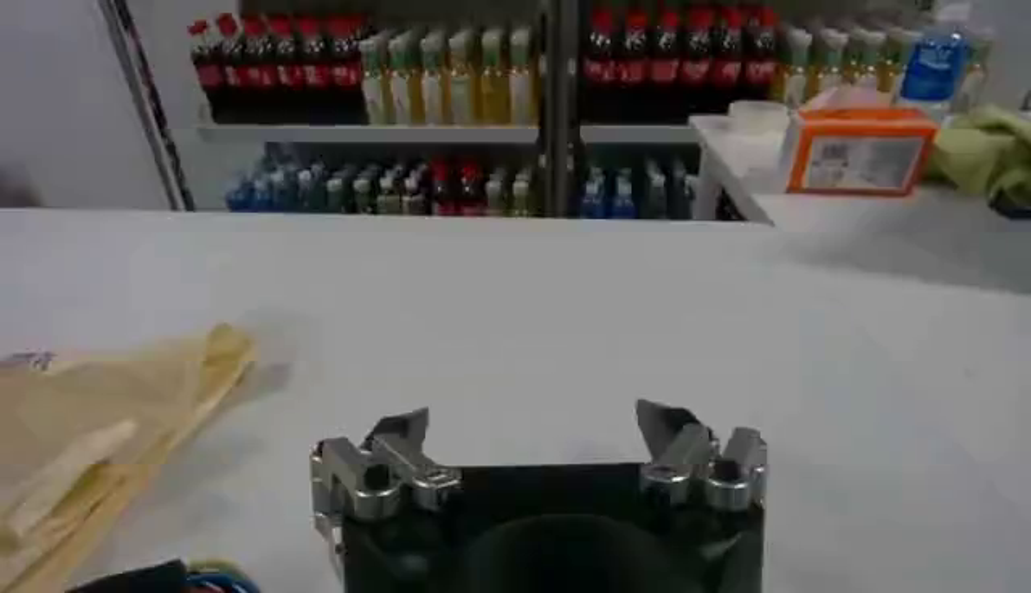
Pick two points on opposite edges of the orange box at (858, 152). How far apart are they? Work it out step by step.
Physical size ~ 10.3 cm
Edges: (858, 108), (858, 194)
Apparent size = 194 - 108 = 86 px
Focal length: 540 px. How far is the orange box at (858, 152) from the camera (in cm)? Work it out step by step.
Depth = focal length * physical size / apparent size = 540 * 10.3 / 86 = 64.7 cm
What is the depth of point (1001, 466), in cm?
29.8
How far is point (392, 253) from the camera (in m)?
0.544
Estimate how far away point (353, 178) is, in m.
1.477
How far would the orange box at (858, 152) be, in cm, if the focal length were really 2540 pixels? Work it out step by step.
Depth = focal length * physical size / apparent size = 2540 * 10.3 / 86 = 304.2 cm
